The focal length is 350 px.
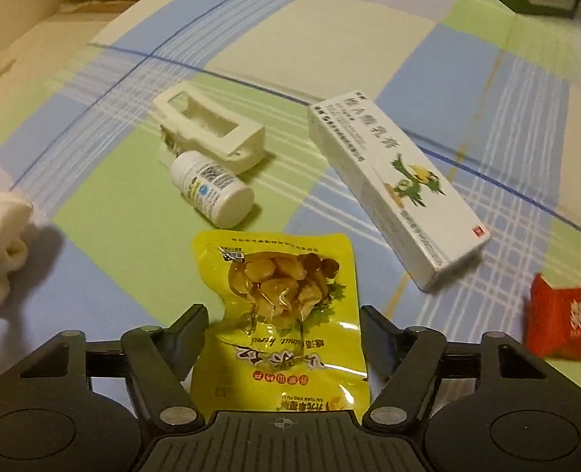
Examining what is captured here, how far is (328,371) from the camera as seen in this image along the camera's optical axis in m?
0.135

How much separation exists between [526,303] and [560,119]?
0.170m

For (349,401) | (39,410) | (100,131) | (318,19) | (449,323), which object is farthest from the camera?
(318,19)

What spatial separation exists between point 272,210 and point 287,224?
0.013 meters

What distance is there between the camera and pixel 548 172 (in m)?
0.199

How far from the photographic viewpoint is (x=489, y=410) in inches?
2.16

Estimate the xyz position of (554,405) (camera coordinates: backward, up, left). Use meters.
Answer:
(-0.051, -0.034, -0.053)

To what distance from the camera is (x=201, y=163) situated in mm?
191

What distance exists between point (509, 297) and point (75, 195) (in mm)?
283

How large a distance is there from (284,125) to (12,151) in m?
0.259

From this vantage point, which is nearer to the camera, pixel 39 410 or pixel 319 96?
pixel 39 410

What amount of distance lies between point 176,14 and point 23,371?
0.398 meters

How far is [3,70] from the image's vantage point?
0.912 m

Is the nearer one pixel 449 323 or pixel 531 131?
pixel 449 323

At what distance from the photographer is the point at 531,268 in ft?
0.564

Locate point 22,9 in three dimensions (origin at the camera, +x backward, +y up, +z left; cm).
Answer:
(-96.3, 95.0, 112.6)

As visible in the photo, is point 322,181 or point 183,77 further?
point 183,77

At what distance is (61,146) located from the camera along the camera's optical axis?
250mm

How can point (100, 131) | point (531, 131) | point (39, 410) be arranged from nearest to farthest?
point (39, 410)
point (531, 131)
point (100, 131)

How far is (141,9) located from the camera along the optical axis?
1.165 ft

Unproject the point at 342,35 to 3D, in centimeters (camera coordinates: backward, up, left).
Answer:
(-28.1, 17.7, -4.7)

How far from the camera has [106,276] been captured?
19.0cm

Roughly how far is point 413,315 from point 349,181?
8.2 centimetres
